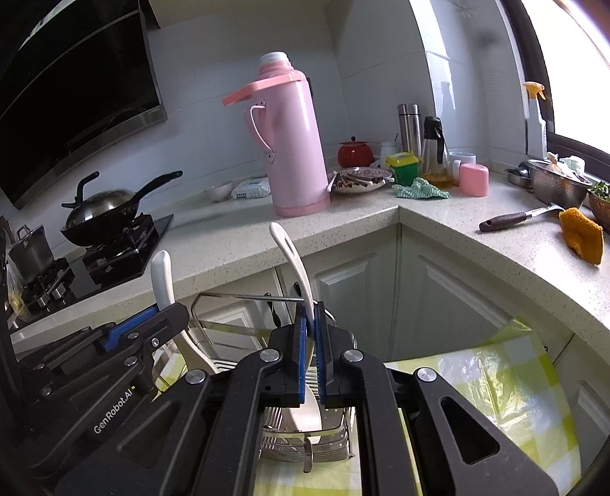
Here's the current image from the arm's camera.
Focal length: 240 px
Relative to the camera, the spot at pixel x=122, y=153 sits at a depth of 0.665m.
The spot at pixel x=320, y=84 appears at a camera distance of 0.830m.
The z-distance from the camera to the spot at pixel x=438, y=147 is 0.456m.
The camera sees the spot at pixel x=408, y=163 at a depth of 0.528m.
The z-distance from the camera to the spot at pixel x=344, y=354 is 0.079m.
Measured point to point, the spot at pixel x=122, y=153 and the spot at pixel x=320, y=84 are 0.878m apart.
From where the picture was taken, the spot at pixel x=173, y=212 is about 0.822m away.
